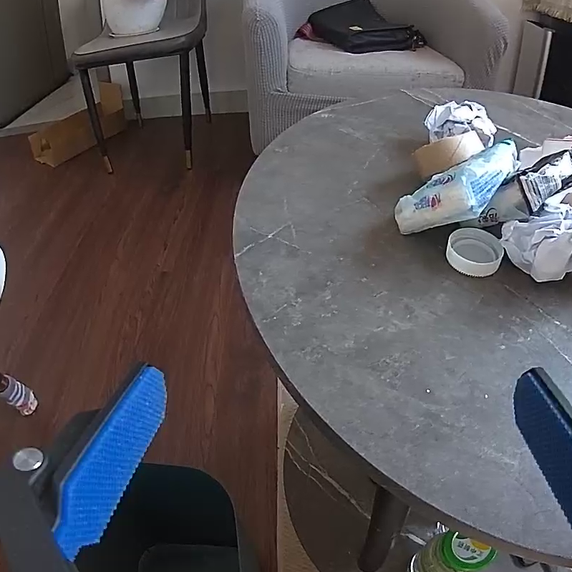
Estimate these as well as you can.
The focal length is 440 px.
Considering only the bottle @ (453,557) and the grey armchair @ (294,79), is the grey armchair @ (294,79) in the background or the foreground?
The background.
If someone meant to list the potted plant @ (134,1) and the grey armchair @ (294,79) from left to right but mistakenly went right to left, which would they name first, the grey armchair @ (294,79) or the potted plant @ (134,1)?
The grey armchair.
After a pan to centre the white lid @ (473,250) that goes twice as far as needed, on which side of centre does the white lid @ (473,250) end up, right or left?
Left.
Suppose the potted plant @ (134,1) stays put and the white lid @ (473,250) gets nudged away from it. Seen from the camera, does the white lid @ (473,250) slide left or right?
Right.
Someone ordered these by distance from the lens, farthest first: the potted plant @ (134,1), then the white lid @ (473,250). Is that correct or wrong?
Correct.
